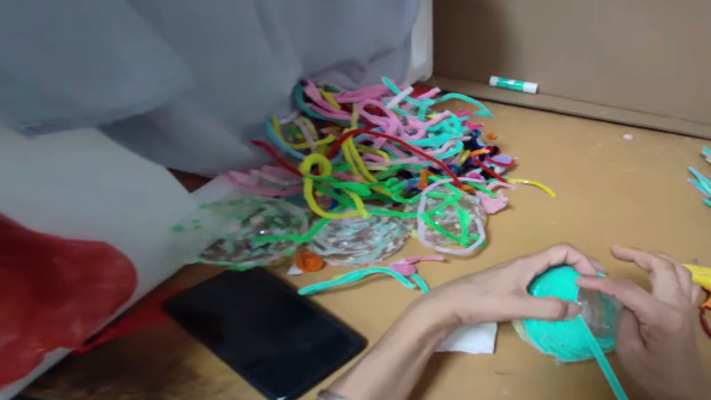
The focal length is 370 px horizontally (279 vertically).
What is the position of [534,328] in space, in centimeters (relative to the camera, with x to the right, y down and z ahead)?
(12.6, 13.2, 25.6)

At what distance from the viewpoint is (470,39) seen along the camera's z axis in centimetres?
74.7

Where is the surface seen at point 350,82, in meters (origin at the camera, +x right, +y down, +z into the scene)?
(0.001, -0.208, 0.582)

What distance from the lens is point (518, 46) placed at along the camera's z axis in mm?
707

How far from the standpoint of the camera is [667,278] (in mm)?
202

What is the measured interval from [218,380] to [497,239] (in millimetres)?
295

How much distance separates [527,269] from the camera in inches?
10.45

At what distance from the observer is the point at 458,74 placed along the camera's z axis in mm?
786

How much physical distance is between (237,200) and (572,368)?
39.4 centimetres

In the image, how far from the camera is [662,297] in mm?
198

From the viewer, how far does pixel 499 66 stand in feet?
2.42

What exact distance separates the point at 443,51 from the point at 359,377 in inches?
30.27

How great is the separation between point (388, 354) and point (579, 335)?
0.14 metres

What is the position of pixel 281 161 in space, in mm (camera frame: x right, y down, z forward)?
(-64, -50, 463)

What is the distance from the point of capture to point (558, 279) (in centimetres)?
26.6

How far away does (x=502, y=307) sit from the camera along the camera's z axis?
0.25 metres
